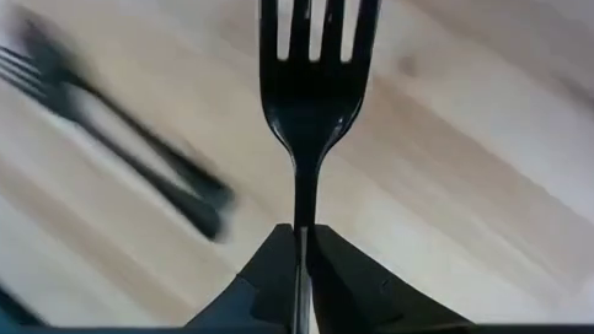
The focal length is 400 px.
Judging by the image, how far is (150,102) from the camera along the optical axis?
0.741 ft

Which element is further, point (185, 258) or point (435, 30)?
point (185, 258)

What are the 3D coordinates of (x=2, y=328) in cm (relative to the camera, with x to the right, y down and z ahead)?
(-21.8, 11.9, 27.6)

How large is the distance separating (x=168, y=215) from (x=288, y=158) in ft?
0.280

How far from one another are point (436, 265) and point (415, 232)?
2.1cm

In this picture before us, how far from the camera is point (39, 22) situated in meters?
0.226

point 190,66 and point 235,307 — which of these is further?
point 190,66

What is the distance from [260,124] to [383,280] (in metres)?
0.151

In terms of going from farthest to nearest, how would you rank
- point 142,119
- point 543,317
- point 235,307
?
point 142,119, point 543,317, point 235,307

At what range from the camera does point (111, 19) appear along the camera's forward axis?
0.217m

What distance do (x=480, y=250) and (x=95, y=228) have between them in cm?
22.9

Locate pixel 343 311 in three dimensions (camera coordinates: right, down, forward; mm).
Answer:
(9, 27, 74)

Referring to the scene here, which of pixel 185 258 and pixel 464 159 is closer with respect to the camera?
pixel 464 159

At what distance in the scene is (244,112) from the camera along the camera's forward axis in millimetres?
216

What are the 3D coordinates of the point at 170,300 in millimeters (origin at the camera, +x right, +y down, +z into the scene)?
(-83, 87, 255)

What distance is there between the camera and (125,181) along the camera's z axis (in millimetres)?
242

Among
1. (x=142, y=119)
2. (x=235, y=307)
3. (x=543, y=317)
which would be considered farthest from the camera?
(x=142, y=119)

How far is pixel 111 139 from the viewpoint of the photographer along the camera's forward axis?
237 millimetres

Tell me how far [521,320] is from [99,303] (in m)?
0.258

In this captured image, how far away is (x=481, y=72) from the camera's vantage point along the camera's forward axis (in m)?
0.184

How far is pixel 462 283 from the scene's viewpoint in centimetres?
20.7

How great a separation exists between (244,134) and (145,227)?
92mm

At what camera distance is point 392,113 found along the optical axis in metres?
0.197
